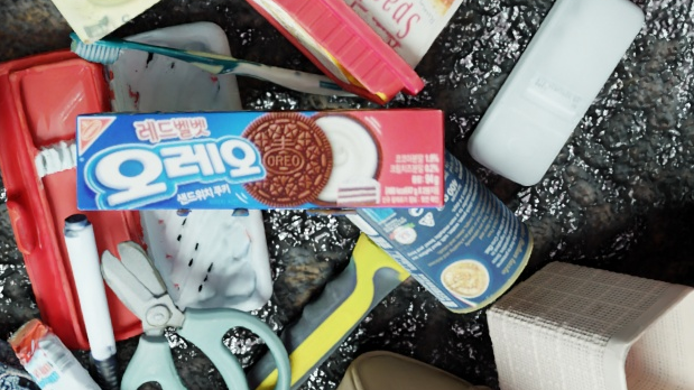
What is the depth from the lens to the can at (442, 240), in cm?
65.6
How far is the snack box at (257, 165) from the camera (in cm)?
58.5
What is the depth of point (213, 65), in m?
0.62
